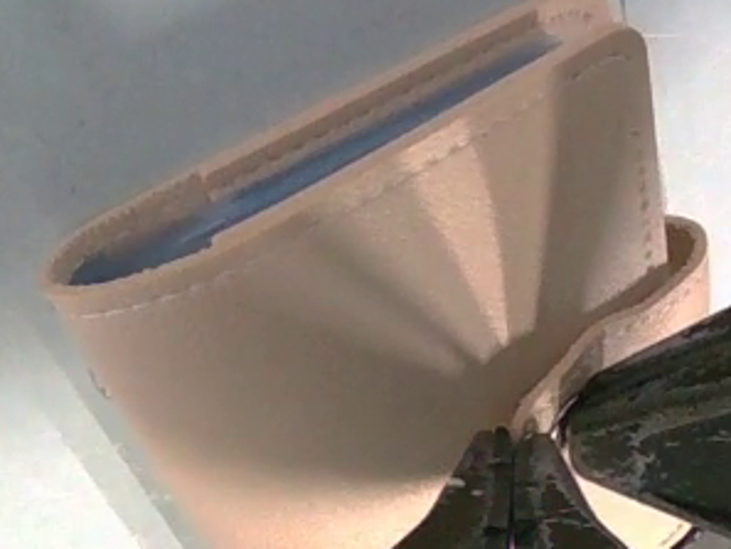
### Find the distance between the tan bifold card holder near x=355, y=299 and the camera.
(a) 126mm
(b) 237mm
a

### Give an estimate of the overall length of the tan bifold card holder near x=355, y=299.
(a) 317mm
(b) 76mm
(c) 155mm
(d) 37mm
b

